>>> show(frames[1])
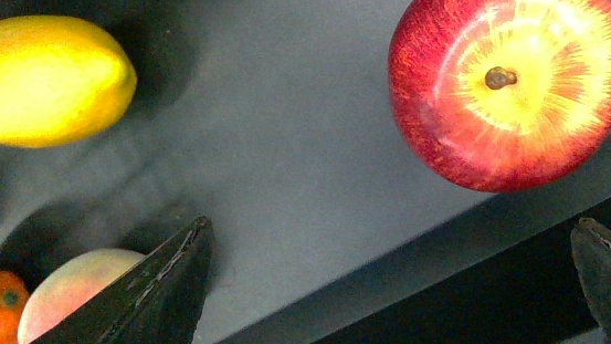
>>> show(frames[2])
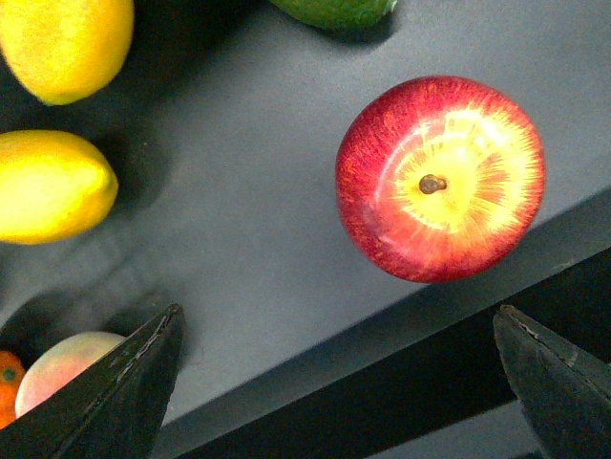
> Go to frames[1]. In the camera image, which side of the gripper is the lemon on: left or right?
left
